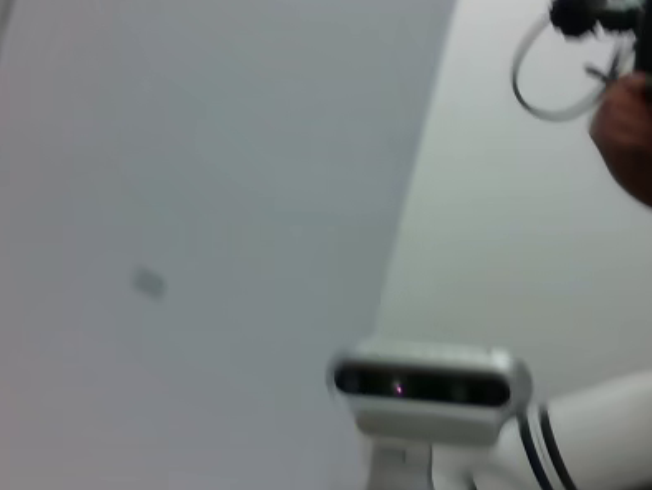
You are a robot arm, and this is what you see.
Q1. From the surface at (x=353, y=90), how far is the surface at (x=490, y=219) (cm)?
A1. 51.2 centimetres.

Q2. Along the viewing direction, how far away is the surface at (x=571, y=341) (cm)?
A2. 136.2 centimetres.

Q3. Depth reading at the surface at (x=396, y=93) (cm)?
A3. 90.8 centimetres.

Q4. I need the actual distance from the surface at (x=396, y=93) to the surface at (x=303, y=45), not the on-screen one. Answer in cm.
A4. 9.4 centimetres.

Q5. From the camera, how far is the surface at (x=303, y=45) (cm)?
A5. 90.1 centimetres.

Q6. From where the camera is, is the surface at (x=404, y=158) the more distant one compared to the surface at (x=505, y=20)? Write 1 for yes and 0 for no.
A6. 0

